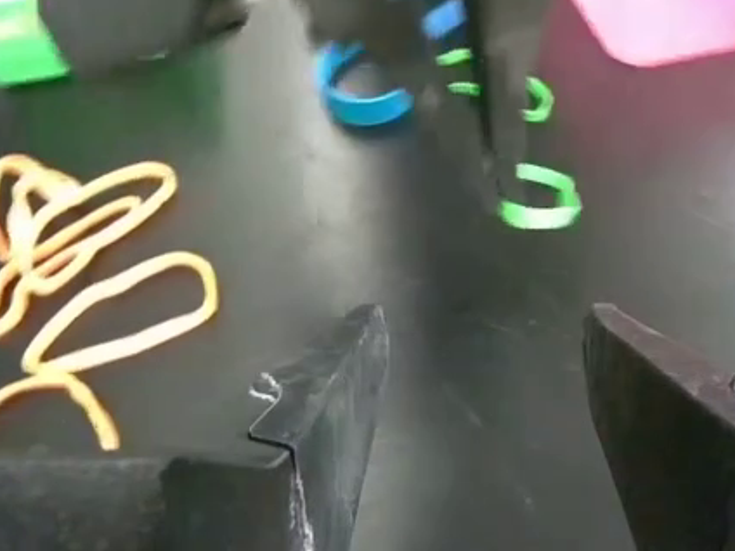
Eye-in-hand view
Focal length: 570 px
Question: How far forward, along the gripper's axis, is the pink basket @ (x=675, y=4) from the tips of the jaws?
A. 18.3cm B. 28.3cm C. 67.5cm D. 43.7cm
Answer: A.

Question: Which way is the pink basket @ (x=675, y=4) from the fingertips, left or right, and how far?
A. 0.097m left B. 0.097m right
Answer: B.

